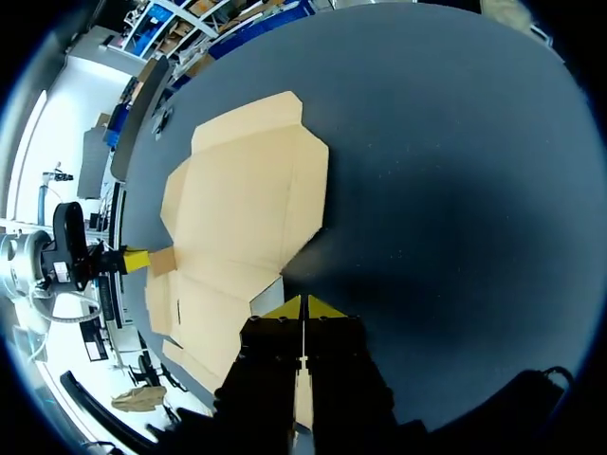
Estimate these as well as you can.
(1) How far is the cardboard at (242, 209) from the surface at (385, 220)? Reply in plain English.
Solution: I get 0.133 m.
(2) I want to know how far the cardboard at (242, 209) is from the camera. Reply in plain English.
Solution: Maybe 0.192 m.
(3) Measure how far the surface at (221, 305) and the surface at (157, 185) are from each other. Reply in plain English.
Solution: That's roughly 0.294 m.
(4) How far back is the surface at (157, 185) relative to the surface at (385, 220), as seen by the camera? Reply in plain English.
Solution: Approximately 0.186 m.
